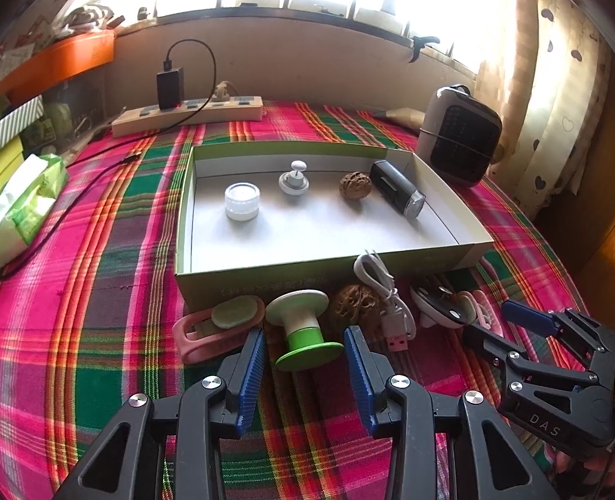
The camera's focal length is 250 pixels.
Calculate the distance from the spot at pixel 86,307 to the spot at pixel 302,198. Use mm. 191 mm
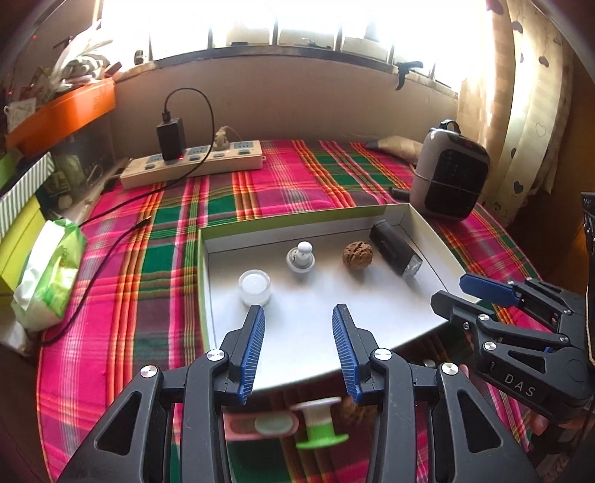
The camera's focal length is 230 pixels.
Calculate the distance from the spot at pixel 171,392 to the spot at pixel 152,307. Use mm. 141 mm
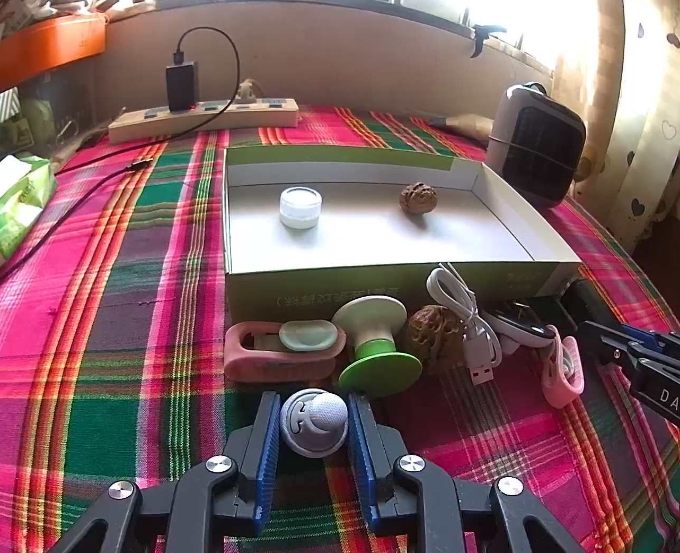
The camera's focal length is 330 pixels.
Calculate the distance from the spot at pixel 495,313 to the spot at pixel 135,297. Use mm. 194 mm
